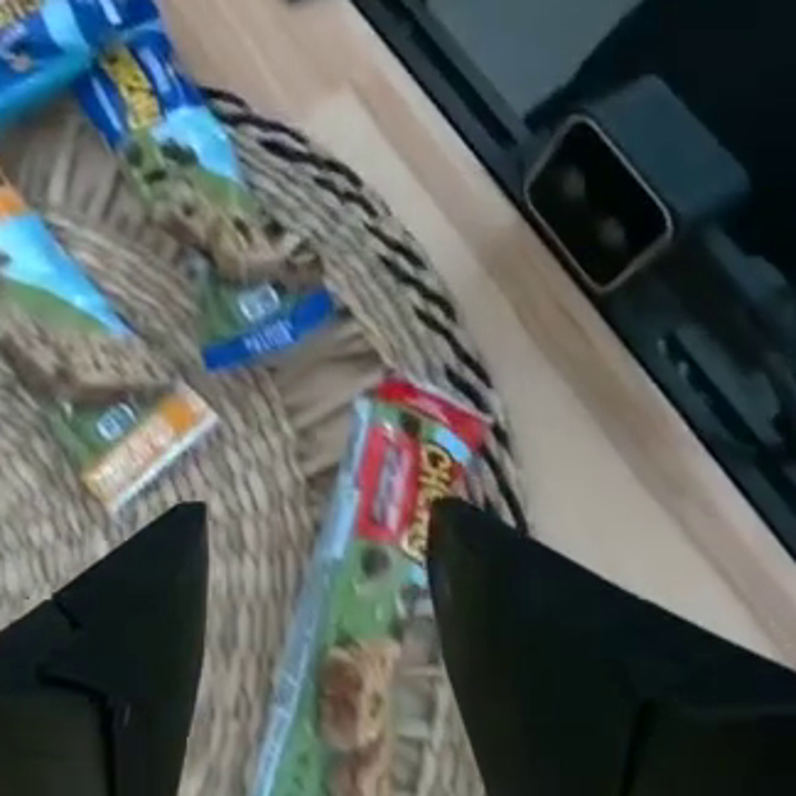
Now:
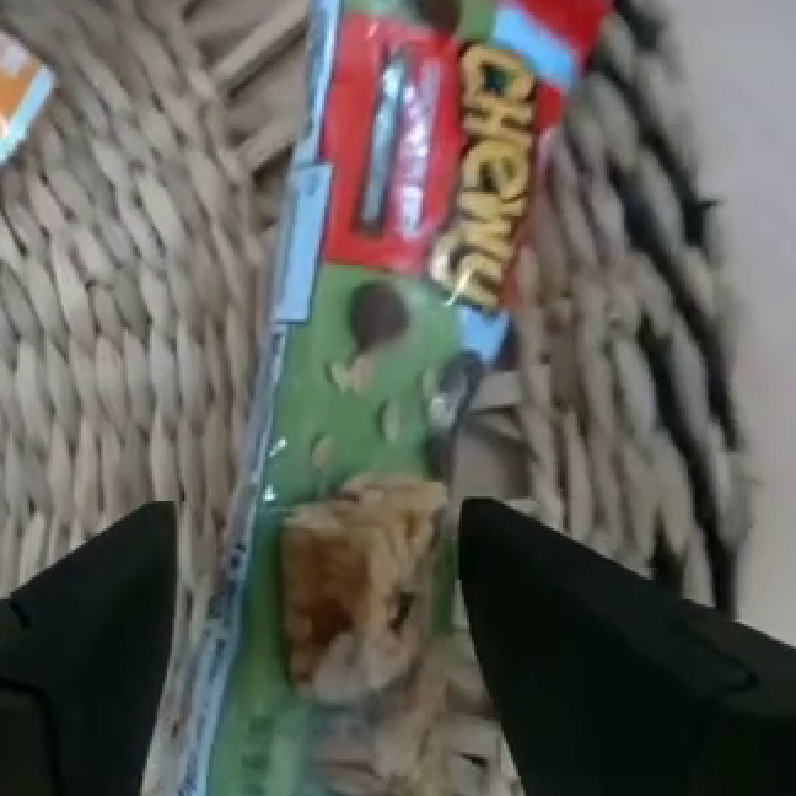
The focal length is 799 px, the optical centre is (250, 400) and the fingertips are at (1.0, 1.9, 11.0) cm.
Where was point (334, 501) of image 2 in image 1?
[348, 646]
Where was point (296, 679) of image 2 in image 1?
[322, 736]
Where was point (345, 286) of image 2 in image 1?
[361, 546]
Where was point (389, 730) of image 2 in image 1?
[363, 772]
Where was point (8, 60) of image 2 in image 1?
[194, 404]
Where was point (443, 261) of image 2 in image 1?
[406, 541]
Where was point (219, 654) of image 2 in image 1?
[281, 725]
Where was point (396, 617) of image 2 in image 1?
[374, 708]
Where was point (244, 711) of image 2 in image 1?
[294, 750]
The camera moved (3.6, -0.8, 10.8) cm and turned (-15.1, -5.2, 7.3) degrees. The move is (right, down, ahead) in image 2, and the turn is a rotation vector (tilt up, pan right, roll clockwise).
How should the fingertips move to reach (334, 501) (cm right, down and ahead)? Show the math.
Same point in image 1: (348, 646)
Lens distortion: small
Without the rotation = (348, 646) rotated by (15.1, 5.2, -7.3) degrees = (434, 412)
Shift in x = 434 − 334 = 100 px
Pixels from centre = 434 − 250 = 184 px
Depth = (focal length × move right − pixels from centre × move ahead) / shift = (799 × 3.6 − 184 × 10.8) / 100 = (2876.4 − 1987.2) / 100 = 889.2 / 100 = 8.9 cm
Right of the camera = (x − centre x) × depth / focal length = (334 − 250) × 8.9 / 799 = 0.9 cm
Down from the camera = (y − centre y) × depth / focal length = (501 − 400) × 8.9 / 799 = 1.1 cm
From the fingertips = (right, down, depth) − fingertips = (0.9, 1.1, 8.9) − (1.0, 1.9, 11.0) = (-0.1, -0.8, -2.1) cm
Between the fingers? maybe
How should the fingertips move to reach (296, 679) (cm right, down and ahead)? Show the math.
Same point in image 1: (322, 736)
Lens distortion: small
Without the rotation = (322, 736) rotated by (15.1, 5.2, -7.3) degrees = (416, 496)
Shift in y = 496 − 679 = -183 px
Pixels from centre = 496 − 400 = 96 px
Depth = (focal length × move down − pixels from centre × move ahead) / shift = (799 × (-0.8) − 96 × 10.8) / (-183) = (-639.2 − 1036.8) / (-183) = -1676 / (-183) = 9.2 cm
Right of the camera = (x − centre x) × depth / focal length = (296 − 250) × 9.2 / 799 = 0.5 cm
Down from the camera = (y − centre y) × depth / focal length = (679 − 400) × 9.2 / 799 = 3.2 cm
From the fingertips = (right, down, depth) − fingertips = (0.5, 3.2, 9.2) − (1.0, 1.9, 11.0) = (-0.5, 1.3, -1.8) cm
Between the fingers? yes
